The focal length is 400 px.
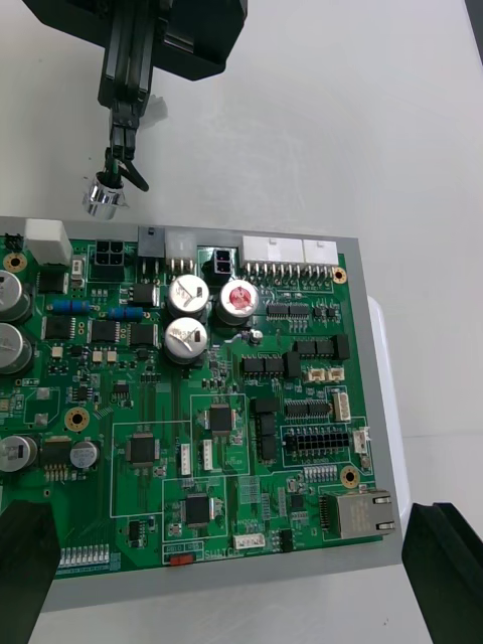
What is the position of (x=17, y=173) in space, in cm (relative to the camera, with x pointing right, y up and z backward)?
(-19.4, 13.3, -34.8)

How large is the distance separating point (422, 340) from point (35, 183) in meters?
0.394

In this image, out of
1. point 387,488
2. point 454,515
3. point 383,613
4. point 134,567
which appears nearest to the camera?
point 454,515

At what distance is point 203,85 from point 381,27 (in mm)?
286

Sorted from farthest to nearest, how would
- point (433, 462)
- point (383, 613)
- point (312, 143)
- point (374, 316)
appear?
point (312, 143), point (433, 462), point (383, 613), point (374, 316)

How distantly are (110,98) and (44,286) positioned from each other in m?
0.097

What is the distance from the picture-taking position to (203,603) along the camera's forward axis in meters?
0.289

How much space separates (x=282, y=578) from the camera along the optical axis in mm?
161

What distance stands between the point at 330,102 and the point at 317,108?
0.072 ft

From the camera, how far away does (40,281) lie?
0.172 m

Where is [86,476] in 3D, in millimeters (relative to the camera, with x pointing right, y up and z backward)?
(-60, -61, -156)

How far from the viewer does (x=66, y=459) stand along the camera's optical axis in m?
0.154

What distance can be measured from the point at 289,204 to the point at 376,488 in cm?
30.1

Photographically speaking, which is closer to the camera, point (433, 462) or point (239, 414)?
point (239, 414)

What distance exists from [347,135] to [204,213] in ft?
0.675

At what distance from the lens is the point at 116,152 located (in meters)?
0.188

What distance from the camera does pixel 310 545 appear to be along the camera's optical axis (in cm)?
16.7

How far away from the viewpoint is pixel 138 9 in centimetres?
19.5

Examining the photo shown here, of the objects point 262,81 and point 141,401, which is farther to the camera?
point 262,81

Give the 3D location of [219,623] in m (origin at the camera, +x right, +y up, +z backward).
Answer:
(-0.012, -0.221, -0.288)

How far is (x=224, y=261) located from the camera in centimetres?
18.6

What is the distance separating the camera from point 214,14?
0.692 ft

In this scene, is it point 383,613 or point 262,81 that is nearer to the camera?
point 383,613
